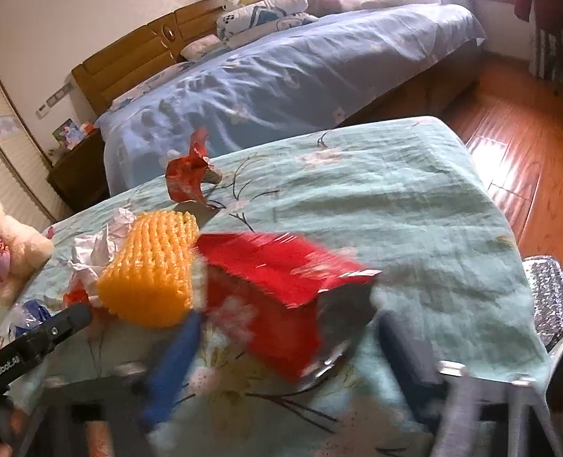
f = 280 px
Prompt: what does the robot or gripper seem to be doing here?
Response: picking up wrappers and small items

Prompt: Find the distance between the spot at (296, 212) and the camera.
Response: 20.3 cm

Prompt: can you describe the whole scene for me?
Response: a dark gripper is reaching over a surface covered in pale teal fabric with a branch pattern, where a shiny red packet, a bumpy orange-yellow object and some crumpled wrappers are lying. behind it there's a bed with blue bedding and a wooden headboard, and a shiny wood floor to the right. part of a plush-looking pinkish toy shows at the left edge.

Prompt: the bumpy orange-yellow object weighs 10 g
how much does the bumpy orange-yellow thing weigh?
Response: it weighs 10 g.

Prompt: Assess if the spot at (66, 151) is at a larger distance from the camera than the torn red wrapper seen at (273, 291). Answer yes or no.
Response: yes

